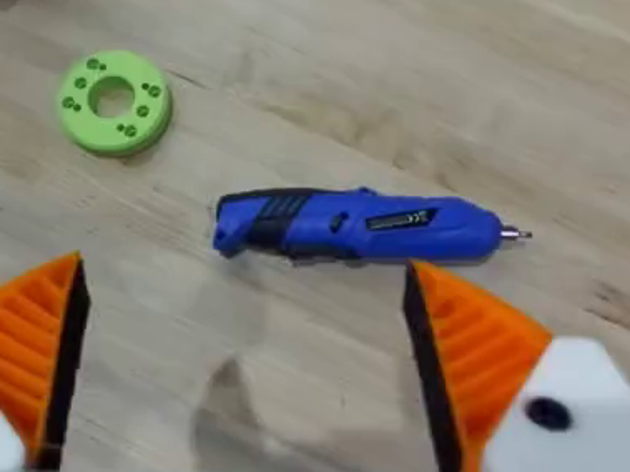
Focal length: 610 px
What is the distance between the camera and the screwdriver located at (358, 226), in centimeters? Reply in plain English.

Roughly 42.9 cm from the viewpoint.

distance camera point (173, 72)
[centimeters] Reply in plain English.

Close to 49.9 cm.

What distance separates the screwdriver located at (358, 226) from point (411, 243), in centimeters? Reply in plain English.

About 3.9 cm, straight-line.

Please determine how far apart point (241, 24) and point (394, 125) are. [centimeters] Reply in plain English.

Looks like 15.6 cm.

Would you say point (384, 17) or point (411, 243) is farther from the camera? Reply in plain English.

Point (384, 17) is deeper.

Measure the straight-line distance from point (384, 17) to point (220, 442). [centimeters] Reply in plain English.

36.8 cm

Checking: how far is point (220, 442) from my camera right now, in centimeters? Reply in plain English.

About 42.3 cm from the camera.

